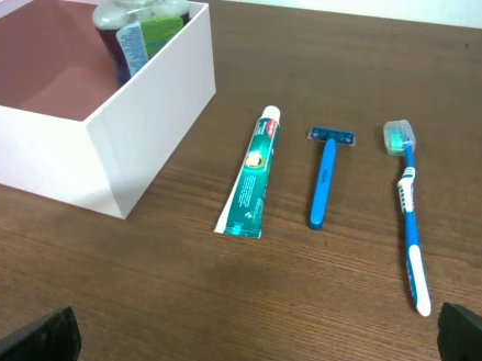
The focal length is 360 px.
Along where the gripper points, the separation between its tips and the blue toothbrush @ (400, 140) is 9.6 inches.
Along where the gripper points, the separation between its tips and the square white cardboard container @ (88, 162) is 5.8 inches.
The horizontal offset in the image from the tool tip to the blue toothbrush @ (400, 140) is 5.3 inches right.
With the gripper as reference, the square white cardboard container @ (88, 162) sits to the left.
